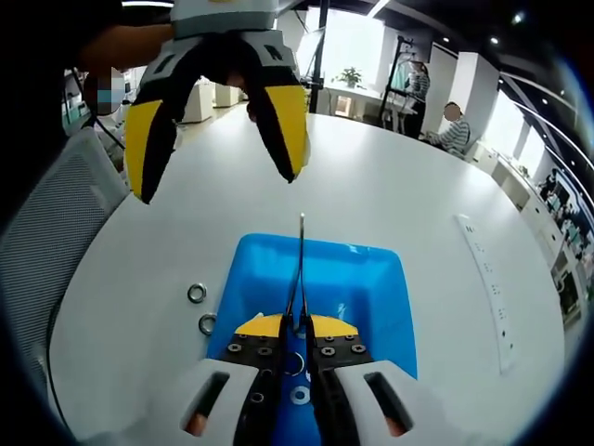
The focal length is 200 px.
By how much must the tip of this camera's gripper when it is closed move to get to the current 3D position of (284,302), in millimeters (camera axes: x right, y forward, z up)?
(-16, 32, -2)

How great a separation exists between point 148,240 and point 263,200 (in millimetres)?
157

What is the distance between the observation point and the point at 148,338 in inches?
4.41

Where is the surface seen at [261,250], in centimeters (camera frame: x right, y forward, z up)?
(-2.7, 14.2, -1.7)

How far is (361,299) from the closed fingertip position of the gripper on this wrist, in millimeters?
64

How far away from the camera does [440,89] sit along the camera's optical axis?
7.659 feet

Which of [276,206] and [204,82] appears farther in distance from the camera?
[204,82]

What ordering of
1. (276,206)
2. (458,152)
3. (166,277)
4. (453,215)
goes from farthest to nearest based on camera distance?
(458,152) → (453,215) → (276,206) → (166,277)

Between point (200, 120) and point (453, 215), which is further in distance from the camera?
point (200, 120)

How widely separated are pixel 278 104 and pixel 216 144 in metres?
0.353

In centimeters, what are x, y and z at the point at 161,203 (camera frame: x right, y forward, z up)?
(-19.3, 22.8, 3.4)

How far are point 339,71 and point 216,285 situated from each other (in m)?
3.270

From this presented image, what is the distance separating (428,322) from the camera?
0.489 ft

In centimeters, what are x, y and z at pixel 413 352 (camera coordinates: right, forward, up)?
(7.0, 8.6, -7.6)

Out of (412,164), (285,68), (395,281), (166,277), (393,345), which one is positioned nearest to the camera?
(285,68)

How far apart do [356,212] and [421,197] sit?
0.159 meters

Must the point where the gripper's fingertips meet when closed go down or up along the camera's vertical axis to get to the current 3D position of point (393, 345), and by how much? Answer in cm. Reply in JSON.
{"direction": "down", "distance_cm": 2.1}

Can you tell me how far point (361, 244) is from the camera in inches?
8.42

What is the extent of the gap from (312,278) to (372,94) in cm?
250.9

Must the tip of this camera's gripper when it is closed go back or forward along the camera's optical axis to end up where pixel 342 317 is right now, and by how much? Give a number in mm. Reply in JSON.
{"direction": "forward", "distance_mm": 26}

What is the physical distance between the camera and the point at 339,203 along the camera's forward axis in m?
0.260

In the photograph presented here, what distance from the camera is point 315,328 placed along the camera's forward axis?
3.50 inches

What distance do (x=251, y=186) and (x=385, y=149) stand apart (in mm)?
369

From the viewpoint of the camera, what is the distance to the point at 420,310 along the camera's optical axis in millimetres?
159

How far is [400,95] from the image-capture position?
127.8 cm

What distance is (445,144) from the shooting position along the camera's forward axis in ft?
4.673

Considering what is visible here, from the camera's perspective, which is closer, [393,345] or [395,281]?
[393,345]
